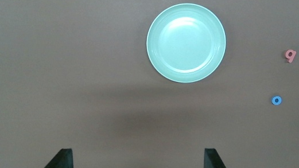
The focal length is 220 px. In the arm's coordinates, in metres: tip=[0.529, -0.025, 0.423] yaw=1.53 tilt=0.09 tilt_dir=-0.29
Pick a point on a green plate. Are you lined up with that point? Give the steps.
Green plate: at (186, 43)
Where the gripper would land: (152, 66)
Gap right in the image ≈ 0.086 m
Gap up in the image ≈ 0.055 m
Image right, in the arm's axes = (cos(yaw), sin(yaw)) = (cos(1.53), sin(1.53)) = (0.041, 0.999)
Image up, in the arm's axes = (-sin(yaw), cos(yaw)) = (-0.999, 0.041)
Move = gap right · image right + gap up · image up = 0.086 · (0.041, 0.999) + 0.055 · (-0.999, 0.041) = (-0.051, 0.088) m
Target = tip + move = (0.529, -0.025) + (-0.051, 0.088) = (0.478, 0.063) m
Distance to move = √((-0.051)² + 0.088²) = 0.102 m
Lined up (within 0.02 m)? 0.102 ≥ 0.02, so no
